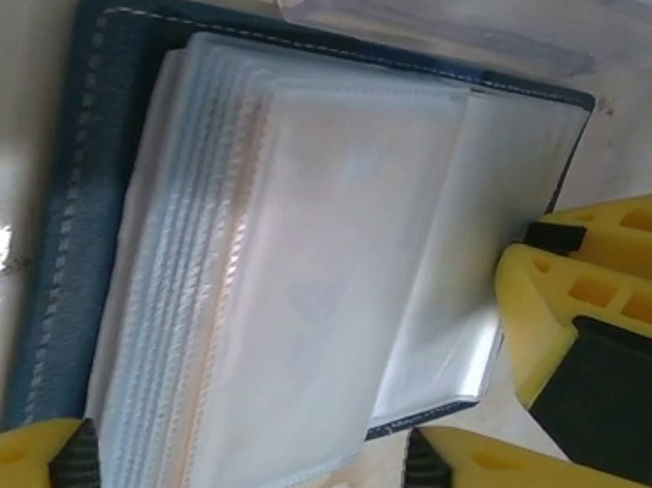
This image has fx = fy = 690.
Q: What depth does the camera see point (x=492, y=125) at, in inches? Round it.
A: roughly 7in
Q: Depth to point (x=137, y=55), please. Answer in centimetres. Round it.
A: roughly 11cm
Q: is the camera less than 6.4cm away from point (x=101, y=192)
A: no
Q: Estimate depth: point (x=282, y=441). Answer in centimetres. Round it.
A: roughly 15cm
